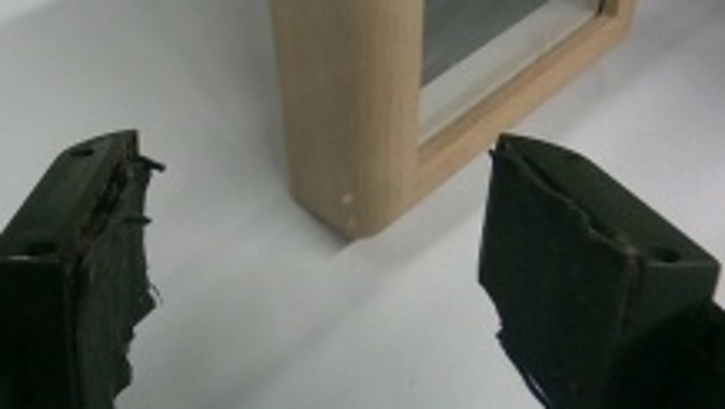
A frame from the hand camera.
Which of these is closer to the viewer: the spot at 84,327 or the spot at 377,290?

the spot at 84,327

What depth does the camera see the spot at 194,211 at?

roughly 0.179 meters

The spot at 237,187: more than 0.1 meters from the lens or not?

yes

